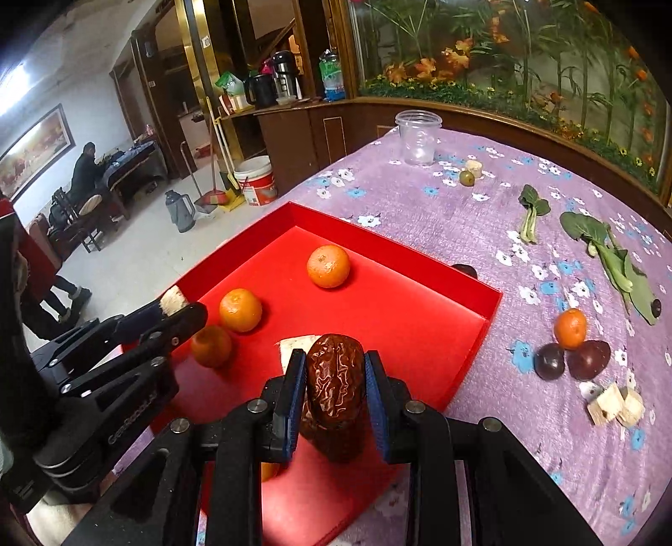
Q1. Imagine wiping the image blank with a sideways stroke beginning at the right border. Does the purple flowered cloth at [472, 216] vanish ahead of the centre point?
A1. yes

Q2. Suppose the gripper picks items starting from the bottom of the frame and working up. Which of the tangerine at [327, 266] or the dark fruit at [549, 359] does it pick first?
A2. the dark fruit

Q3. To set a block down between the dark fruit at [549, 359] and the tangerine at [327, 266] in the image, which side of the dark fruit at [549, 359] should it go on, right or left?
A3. left

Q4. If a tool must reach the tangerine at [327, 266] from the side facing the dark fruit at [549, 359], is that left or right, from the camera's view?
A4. right

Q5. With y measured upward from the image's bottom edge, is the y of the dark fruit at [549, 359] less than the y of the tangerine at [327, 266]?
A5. yes

